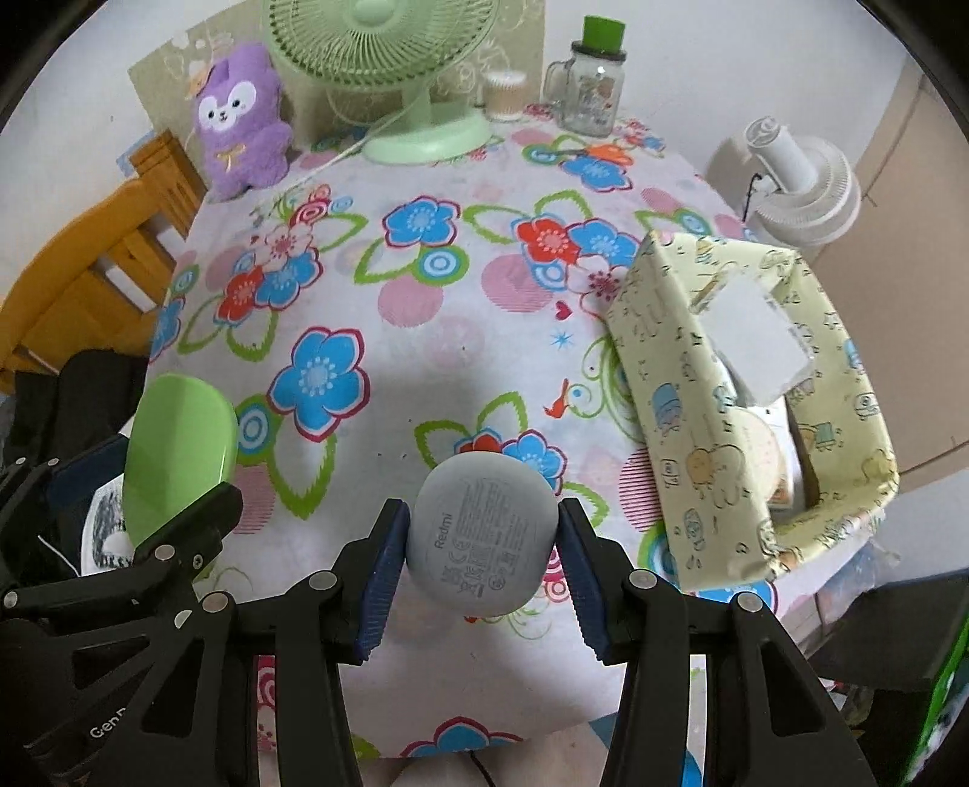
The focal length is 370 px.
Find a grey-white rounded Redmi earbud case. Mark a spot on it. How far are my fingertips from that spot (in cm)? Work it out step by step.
Where the fingertips would meet: pixel (484, 517), depth ≈ 12.9 cm
Grey-white rounded Redmi earbud case: pixel (482, 536), depth ≈ 10.3 cm
Ahead = object depth - fingertip depth = 10.3 - 12.9 = -2.6 cm
Right of the fingertips ≈ -0.1 cm
Down from the fingertips ≈ -0.1 cm
Total distance = sqrt(ahead^2 + right^2 + down^2) = sqrt((-2.6)^2 + (-0.1)^2 + (-0.1)^2) = 2.6 cm
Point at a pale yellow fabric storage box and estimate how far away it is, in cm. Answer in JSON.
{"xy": [757, 412], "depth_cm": 21.5}
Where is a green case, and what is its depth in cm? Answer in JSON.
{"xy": [179, 451], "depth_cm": 11.5}
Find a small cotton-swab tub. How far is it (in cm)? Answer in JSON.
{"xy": [503, 94], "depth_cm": 37.1}
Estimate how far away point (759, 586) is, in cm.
19.6
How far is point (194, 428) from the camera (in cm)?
11.7
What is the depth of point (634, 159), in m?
0.376
